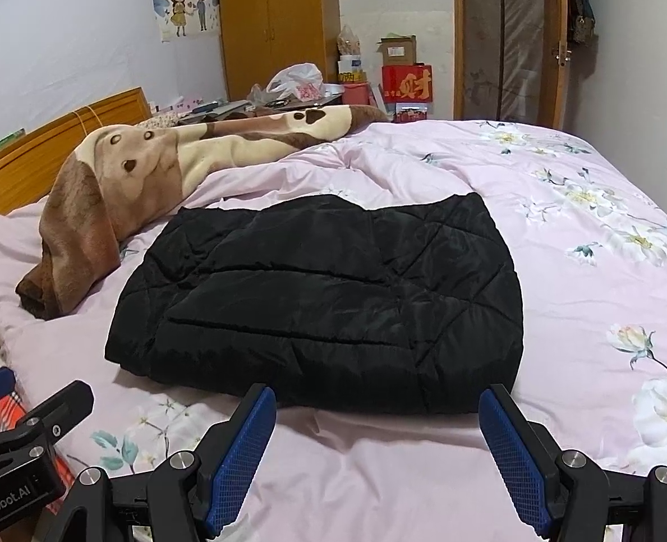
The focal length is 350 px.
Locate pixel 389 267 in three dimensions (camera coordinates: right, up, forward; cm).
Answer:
(6.1, 0.4, 37.6)

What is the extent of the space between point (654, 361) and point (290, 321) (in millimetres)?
461

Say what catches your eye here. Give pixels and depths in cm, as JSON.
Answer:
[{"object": "jacket", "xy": [333, 307], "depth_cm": 33.6}]

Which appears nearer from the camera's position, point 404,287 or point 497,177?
point 404,287

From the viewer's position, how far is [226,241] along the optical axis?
433mm

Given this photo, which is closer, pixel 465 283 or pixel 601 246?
pixel 465 283

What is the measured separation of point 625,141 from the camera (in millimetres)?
1419

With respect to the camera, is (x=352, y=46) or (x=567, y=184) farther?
(x=352, y=46)

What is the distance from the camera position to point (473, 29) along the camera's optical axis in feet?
7.604

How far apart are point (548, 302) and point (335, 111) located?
1029mm

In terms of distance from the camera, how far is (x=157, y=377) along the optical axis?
1.197 feet

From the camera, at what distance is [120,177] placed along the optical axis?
71.0cm

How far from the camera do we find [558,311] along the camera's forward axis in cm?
40.5

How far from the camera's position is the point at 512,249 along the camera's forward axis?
0.533m

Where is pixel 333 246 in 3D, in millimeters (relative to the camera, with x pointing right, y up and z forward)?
(0, 27, 381)

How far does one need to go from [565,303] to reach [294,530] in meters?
0.450

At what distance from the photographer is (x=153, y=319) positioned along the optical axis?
0.391 metres

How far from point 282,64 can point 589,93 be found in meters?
2.299
